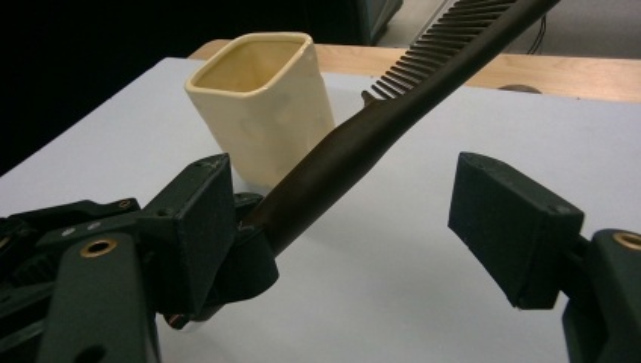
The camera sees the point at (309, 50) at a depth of twenty-four centimetres.
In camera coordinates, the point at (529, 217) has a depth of seven centimetres.
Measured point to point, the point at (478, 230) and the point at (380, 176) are nineteen centimetres apart.
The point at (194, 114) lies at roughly forty-three centimetres from the camera.
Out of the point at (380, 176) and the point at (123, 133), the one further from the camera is the point at (123, 133).
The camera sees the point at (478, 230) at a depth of nine centimetres.
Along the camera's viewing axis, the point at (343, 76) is forty centimetres out.
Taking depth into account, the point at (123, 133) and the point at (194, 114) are ten centimetres apart.
